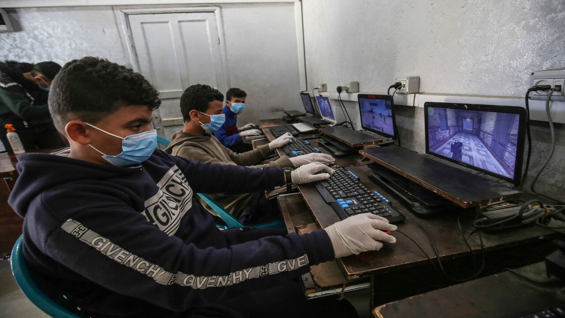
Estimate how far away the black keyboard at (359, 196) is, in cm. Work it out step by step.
Edges: (332, 167), (403, 221)
Actual span: about 32.5 cm
Span in pixels = sqrt((403 - 332)^2 + (221 - 167)^2) = 89 px
Focal length: about 240 px
Distance = focal length * actual span / span in pixels = 240 * 32.5 / 89 = 87.6 cm
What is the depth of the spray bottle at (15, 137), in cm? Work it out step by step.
Edges: (6, 123), (20, 153)
Actual span: about 31.0 cm
Span in pixels = sqrt((20 - 6)^2 + (153 - 123)^2) = 33 px
Distance = focal length * actual span / span in pixels = 240 * 31.0 / 33 = 225.5 cm
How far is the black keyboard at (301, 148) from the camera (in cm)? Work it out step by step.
Edges: (282, 148), (321, 152)
Actual span: about 28.6 cm
Span in pixels = sqrt((321 - 282)^2 + (152 - 148)^2) = 39 px
Distance = focal length * actual span / span in pixels = 240 * 28.6 / 39 = 176.0 cm
